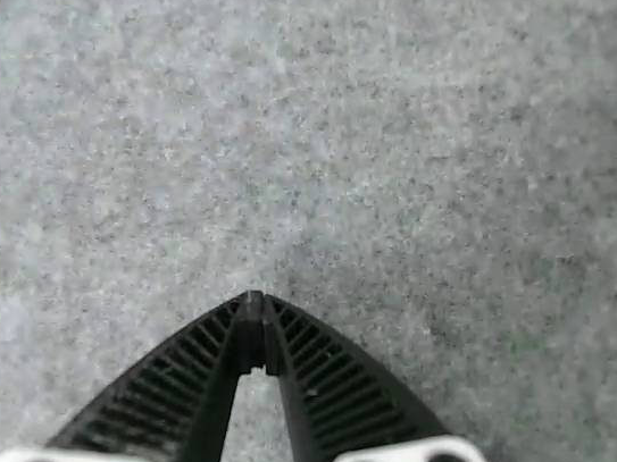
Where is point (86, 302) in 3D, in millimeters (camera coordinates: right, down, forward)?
(-59, 19, 137)

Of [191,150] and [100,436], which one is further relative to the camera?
[191,150]

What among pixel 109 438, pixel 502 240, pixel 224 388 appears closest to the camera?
pixel 109 438

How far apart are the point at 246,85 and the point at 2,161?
0.239 feet

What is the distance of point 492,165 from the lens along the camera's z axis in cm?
12.7

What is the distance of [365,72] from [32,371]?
119mm

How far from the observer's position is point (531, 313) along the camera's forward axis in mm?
124

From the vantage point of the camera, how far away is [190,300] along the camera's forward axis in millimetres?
134

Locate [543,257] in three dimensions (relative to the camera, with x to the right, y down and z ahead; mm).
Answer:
(55, 6, 125)

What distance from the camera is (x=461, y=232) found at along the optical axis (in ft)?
0.42

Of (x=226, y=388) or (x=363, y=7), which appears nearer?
(x=226, y=388)

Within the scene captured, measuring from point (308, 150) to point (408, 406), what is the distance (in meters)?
0.07

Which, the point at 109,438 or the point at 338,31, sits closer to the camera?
the point at 109,438

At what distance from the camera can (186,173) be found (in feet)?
0.45

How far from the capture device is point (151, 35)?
0.458 ft

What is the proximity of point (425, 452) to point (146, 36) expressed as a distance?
0.12 meters

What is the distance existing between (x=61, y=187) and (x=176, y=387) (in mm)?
77

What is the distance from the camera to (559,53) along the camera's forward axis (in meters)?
0.13

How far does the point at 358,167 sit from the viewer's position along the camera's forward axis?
0.13m

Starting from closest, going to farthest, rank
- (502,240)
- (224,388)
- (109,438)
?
(109,438) < (224,388) < (502,240)

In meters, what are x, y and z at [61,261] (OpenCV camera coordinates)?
(-0.067, 0.008, 0.138)

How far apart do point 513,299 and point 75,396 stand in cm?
11.3

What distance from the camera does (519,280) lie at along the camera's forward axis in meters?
0.12
